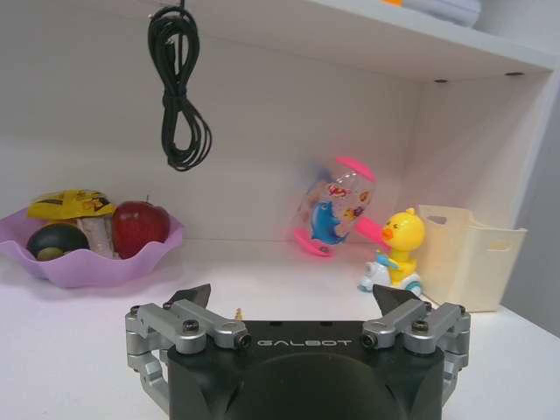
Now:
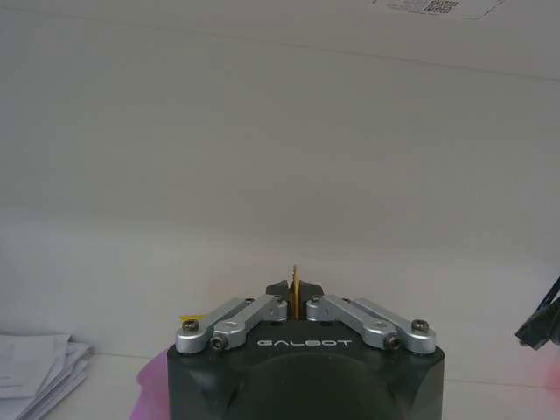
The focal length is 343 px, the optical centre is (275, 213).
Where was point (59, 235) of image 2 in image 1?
out of view
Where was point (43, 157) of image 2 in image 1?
out of view
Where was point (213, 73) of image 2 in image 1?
[41, 25]
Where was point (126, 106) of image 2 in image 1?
out of view
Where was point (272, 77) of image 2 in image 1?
[90, 32]
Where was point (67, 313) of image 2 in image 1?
out of view
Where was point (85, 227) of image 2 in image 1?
out of view
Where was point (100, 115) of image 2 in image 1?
out of view
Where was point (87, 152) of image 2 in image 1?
out of view
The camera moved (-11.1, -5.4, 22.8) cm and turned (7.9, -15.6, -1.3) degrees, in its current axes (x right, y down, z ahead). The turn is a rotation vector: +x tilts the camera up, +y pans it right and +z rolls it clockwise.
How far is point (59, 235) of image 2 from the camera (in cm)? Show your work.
Same point in image 1: out of view, so can't triangulate
Depth by eye: about 37.2 cm
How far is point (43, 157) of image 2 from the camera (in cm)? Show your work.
Same point in image 1: out of view, so can't triangulate
Depth by eye: about 34.8 cm
